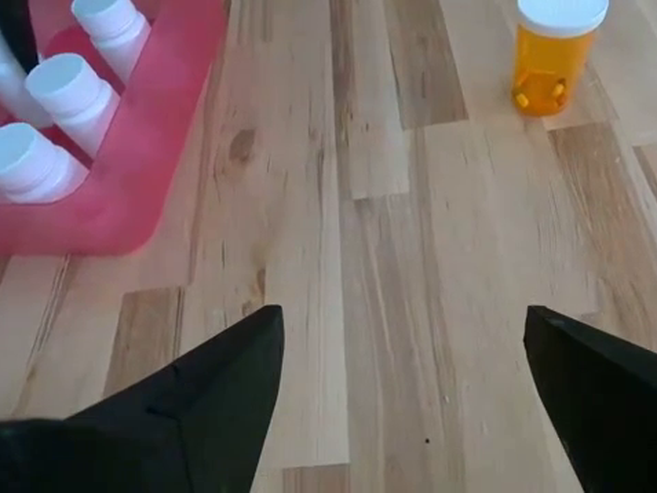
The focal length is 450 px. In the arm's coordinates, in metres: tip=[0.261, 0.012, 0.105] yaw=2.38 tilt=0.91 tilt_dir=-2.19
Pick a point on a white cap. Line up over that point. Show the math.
White cap: at (564, 18)
Where the gripper would land: (436, 413)
Error right in the picture: about 0.083 m
Error up in the picture: about 0.178 m
Picture right, in the arm's axes = (cos(yaw), sin(yaw)) = (cos(2.38), sin(2.38)) = (-0.724, 0.690)
Picture up, in the arm's axes = (-sin(yaw), cos(yaw)) = (-0.690, -0.724)
Move = error right * picture right + error up * picture up = 0.083 * (-0.724, 0.690) + 0.178 * (-0.690, -0.724) = (-0.183, -0.072) m
New position = tip + move = (0.261, 0.012) + (-0.183, -0.072) = (0.078, -0.060) m
Distance to move = sqrt((-0.183)^2 + (-0.072)^2) = 0.197 m
Lined up to begin with (within 0.02 m)? 0.197 >= 0.02, so no
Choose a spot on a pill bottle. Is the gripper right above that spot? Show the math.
Pill bottle: at (25, 164)
Where the gripper would land: (436, 413)
Error right in the picture: about -0.200 m
Error up in the picture: about 0.116 m
Picture right, in the arm's axes = (cos(yaw), sin(yaw)) = (cos(2.38), sin(2.38)) = (-0.724, 0.690)
Picture up, in the arm's axes = (-sin(yaw), cos(yaw)) = (-0.690, -0.724)
Move = error right * picture right + error up * picture up = -0.200 * (-0.724, 0.690) + 0.116 * (-0.690, -0.724) = (0.065, -0.222) m
New position = tip + move = (0.261, 0.012) + (0.065, -0.222) = (0.326, -0.210) m
Distance to move = sqrt(0.065^2 + (-0.222)^2) = 0.231 m
Lined up (within 0.02 m)? 0.231 >= 0.02, so no
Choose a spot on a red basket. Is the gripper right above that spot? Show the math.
Red basket: at (99, 223)
Where the gripper would land: (436, 413)
Error right in the picture: about -0.177 m
Error up in the picture: about 0.098 m
Picture right, in the arm's axes = (cos(yaw), sin(yaw)) = (cos(2.38), sin(2.38)) = (-0.724, 0.690)
Picture up, in the arm's axes = (-sin(yaw), cos(yaw)) = (-0.690, -0.724)
Move = error right * picture right + error up * picture up = -0.177 * (-0.724, 0.690) + 0.098 * (-0.690, -0.724) = (0.061, -0.193) m
New position = tip + move = (0.261, 0.012) + (0.061, -0.193) = (0.322, -0.181) m
Distance to move = sqrt(0.061^2 + (-0.193)^2) = 0.202 m
Lined up (within 0.02 m)? 0.202 >= 0.02, so no
